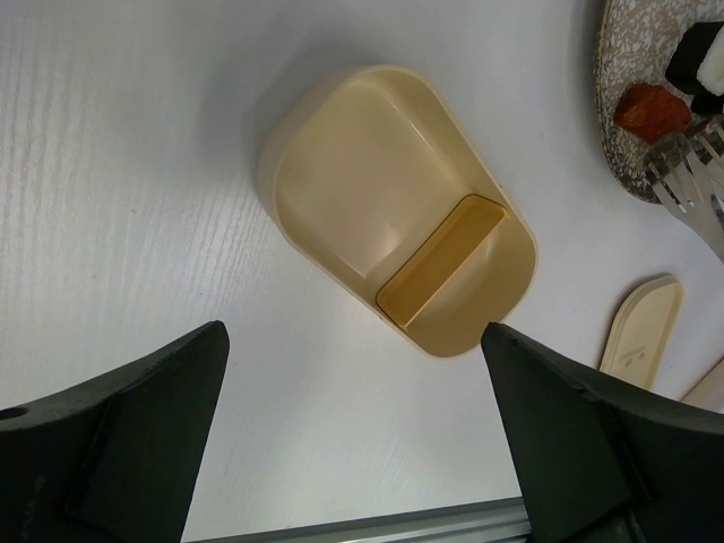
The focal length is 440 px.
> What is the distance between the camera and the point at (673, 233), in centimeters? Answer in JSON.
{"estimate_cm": 41.5}
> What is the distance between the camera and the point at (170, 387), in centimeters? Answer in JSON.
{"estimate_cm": 10.2}
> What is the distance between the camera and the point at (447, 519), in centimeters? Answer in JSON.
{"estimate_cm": 45.5}
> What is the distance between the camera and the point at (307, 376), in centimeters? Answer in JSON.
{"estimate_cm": 30.0}
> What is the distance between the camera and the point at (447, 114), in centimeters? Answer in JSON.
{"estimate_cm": 22.1}
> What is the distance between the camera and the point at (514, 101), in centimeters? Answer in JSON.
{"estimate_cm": 28.0}
